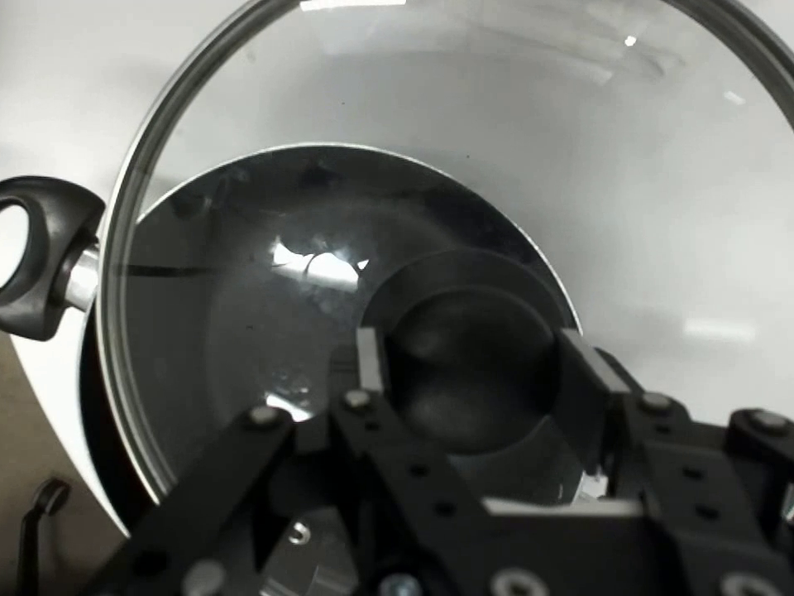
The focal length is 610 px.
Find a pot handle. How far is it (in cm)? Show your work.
Pixel: (39, 269)
Edge pixels: (18, 336), (33, 176)
Size in pixels = √((33 - 18)² + (336 - 176)²) = 161 px
Real size ≈ 8.0 cm
Depth = focal length · real size / size in pixels = 610 · 8.0 / 161 = 30.3 cm
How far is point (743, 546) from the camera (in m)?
0.080
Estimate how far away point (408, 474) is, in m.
0.096
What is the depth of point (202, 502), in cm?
9.5
